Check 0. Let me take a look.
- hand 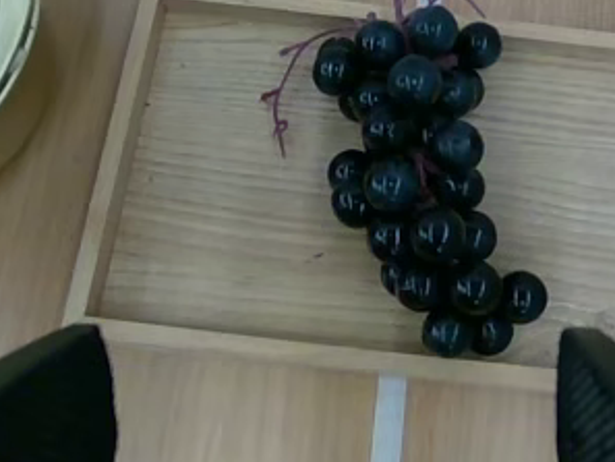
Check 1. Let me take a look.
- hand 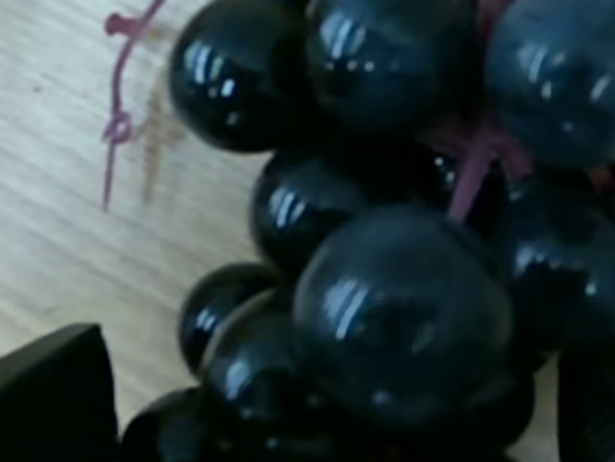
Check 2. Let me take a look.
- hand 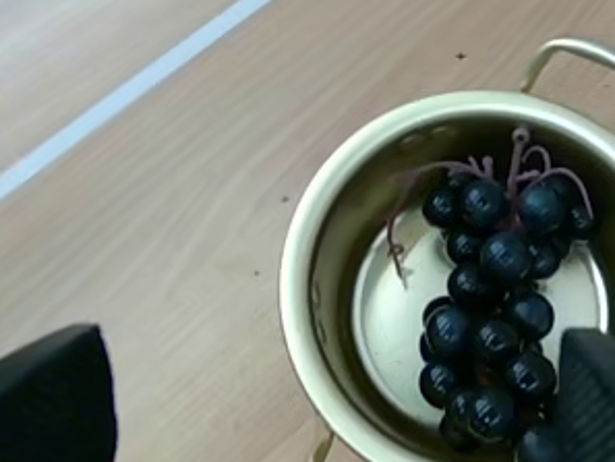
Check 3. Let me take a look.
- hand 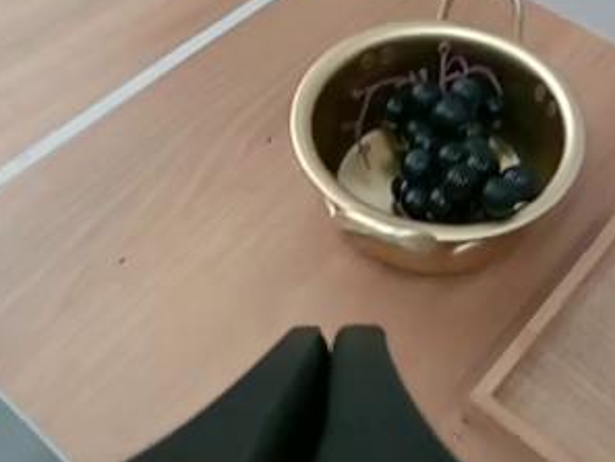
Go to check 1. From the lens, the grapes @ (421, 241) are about 7.6 cm away.
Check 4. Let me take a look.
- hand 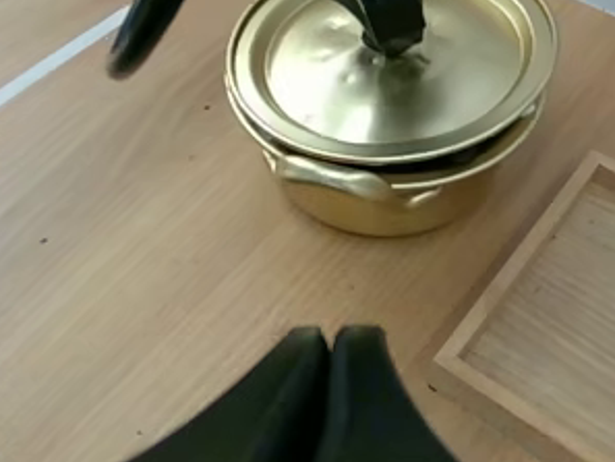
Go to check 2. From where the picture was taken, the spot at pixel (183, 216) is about 42.7 cm away.
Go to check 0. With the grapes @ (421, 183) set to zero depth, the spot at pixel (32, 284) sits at 6.3 cm.
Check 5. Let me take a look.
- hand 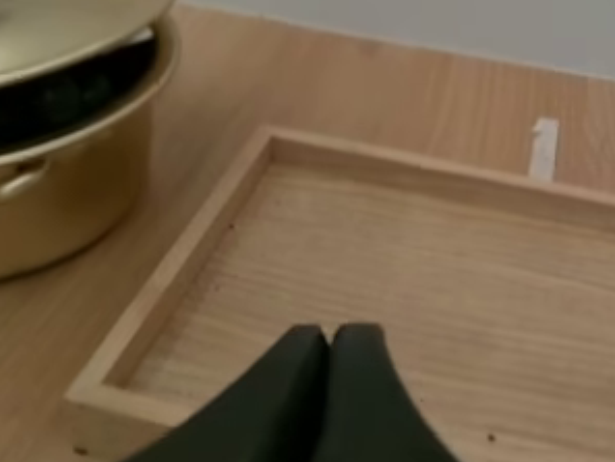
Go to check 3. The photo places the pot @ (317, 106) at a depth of 46.5 cm.
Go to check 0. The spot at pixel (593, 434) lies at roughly 9.7 cm from the camera.
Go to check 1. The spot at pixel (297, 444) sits 8.9 cm from the camera.
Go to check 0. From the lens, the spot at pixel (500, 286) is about 29.9 cm away.
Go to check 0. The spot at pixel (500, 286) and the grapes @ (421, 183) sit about 4.9 cm from each other.
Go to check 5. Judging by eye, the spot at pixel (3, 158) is 27.3 cm from the camera.
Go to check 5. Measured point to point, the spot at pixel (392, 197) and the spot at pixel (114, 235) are 11.7 cm apart.
